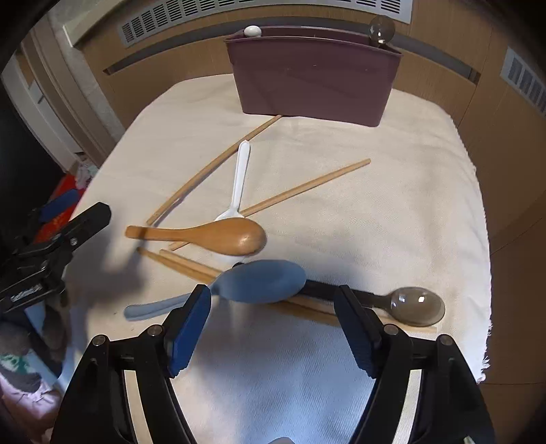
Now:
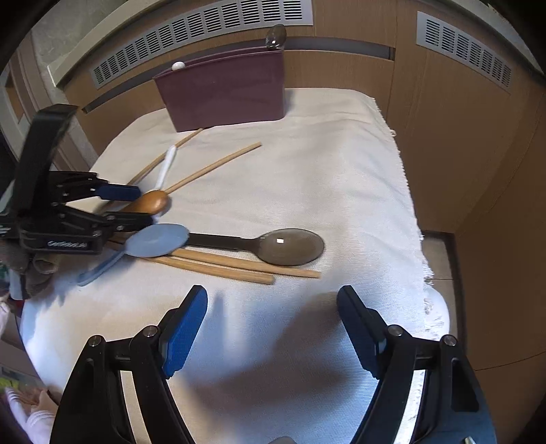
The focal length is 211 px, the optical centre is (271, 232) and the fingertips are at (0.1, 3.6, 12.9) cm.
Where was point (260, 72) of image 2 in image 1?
[369, 69]
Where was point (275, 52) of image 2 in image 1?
[393, 53]
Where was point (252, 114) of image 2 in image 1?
[346, 113]
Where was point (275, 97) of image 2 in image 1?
[380, 102]
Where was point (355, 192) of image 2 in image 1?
[463, 249]
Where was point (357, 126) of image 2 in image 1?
[456, 162]
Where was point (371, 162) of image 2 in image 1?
[469, 211]
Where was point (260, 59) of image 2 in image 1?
[372, 55]
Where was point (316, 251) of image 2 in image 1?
[440, 313]
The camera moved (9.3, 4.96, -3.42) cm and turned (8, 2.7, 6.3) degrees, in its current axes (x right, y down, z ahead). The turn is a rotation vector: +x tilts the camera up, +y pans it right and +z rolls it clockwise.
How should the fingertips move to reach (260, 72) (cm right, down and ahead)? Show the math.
In image 1: (369, 69)
Lens distortion: too large to triangulate
Estimated depth ≈ 20.8 cm
Right of the camera ≈ -1.5 cm
Down from the camera ≈ -20.0 cm
Offset = (right, down, depth) − fingertips = (-1.5, -20.0, 20.8) − (0.1, 3.6, 12.9) = (-1.6, -23.6, 7.9) cm
Is that point where the fingertips would close? no
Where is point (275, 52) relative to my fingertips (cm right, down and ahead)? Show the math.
In image 1: (393, 53)
Lens distortion: too large to triangulate
Estimated depth ≈ 18.4 cm
Right of the camera ≈ 0.5 cm
Down from the camera ≈ -21.6 cm
Offset = (right, down, depth) − fingertips = (0.5, -21.6, 18.4) − (0.1, 3.6, 12.9) = (0.4, -25.2, 5.5) cm
Is that point where the fingertips would close? no
